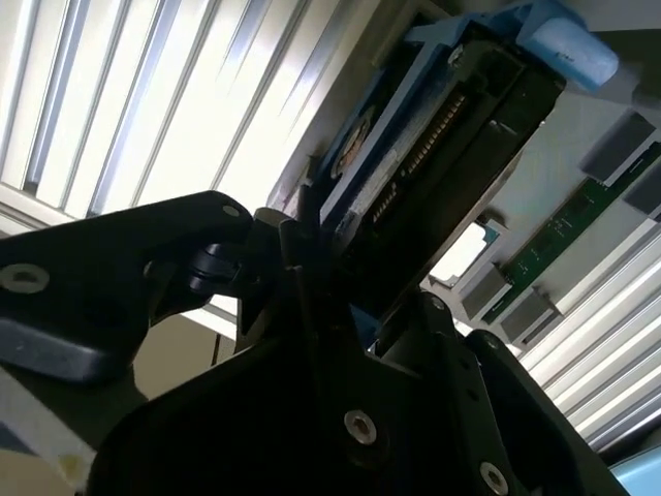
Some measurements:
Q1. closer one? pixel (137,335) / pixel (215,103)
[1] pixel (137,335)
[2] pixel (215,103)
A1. 1

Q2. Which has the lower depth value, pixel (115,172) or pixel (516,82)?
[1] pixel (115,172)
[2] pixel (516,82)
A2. 2

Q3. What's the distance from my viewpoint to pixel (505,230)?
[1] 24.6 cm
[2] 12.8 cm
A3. 1

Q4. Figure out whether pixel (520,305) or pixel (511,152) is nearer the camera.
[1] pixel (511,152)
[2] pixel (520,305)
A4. 1

